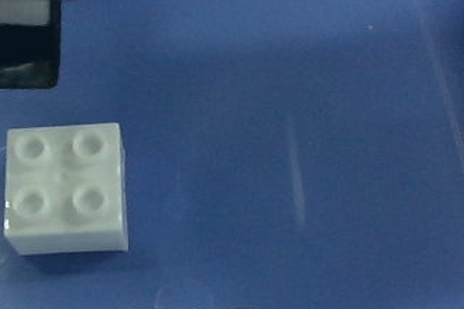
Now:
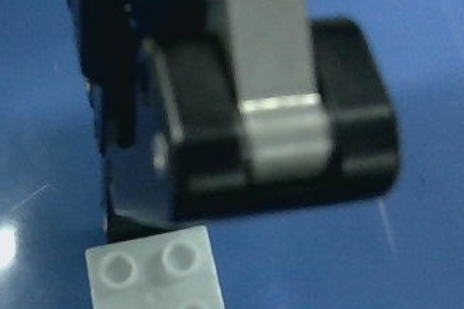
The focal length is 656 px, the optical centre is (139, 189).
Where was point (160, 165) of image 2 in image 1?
moved
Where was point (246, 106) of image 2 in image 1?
moved
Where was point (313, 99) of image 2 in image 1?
moved
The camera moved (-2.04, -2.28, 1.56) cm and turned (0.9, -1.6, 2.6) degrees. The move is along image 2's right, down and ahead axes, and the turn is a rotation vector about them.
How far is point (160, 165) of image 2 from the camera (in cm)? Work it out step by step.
Match in image 1: it moved, so can't triangulate
Estimated depth ≈ 7.5 cm
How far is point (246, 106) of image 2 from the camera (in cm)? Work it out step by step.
Match in image 1: it moved, so can't triangulate
Estimated depth ≈ 7.4 cm
